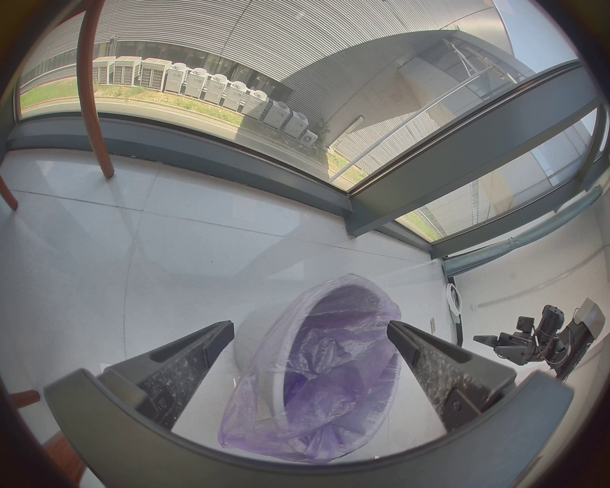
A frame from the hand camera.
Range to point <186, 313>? About 261 mm.
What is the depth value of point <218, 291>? About 314 mm.
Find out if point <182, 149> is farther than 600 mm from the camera No.
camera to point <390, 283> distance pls About 759 mm.
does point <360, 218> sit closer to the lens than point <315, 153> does No.
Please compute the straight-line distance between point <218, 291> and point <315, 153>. About 455 mm.
